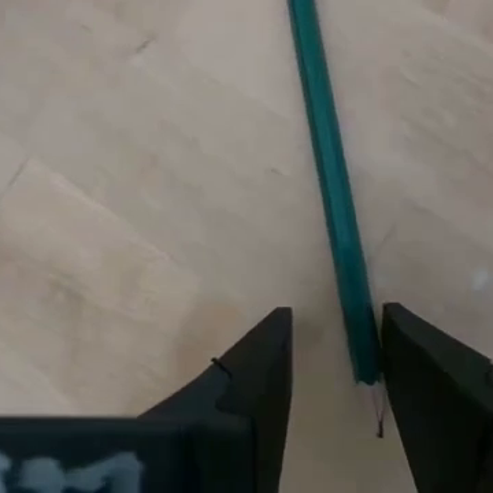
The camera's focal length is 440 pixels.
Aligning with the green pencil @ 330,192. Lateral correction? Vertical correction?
Left 0.1 inches / up 1.3 inches
